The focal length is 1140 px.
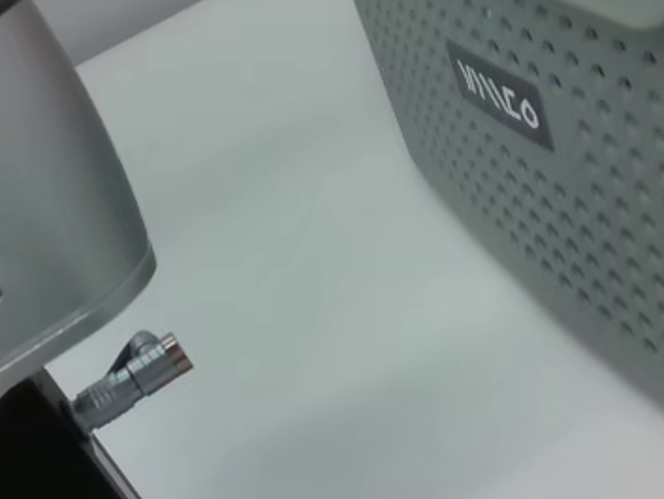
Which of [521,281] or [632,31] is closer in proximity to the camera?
[632,31]

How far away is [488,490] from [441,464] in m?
0.020

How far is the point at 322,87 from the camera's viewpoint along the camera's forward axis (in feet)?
1.950

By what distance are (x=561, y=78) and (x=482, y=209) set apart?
0.389ft

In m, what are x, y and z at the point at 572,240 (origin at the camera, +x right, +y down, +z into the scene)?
(0.072, -0.003, 0.348)

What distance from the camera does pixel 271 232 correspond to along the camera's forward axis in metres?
0.509

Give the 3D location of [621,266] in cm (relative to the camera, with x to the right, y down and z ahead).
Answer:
(8.0, 0.5, 32.3)

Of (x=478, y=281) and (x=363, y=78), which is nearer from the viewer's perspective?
(x=478, y=281)

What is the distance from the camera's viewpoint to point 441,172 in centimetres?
44.3

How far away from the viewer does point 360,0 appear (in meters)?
0.435

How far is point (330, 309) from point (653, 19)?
0.234 m

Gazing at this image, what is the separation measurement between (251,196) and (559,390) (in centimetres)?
20.6

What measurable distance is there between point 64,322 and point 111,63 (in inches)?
22.26

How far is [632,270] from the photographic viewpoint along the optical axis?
0.319 metres

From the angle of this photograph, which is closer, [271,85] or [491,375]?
[491,375]

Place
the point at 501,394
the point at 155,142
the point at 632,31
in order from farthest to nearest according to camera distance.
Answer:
the point at 155,142
the point at 501,394
the point at 632,31

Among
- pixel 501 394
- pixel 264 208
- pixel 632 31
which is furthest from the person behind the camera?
pixel 264 208

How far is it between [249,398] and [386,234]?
0.097m

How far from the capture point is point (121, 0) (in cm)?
74.9

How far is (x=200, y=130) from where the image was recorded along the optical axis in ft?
1.984

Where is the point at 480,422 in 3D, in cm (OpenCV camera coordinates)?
(4.9, 5.8, 38.2)

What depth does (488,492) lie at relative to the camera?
0.358 metres

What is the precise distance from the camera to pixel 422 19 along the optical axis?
0.368m
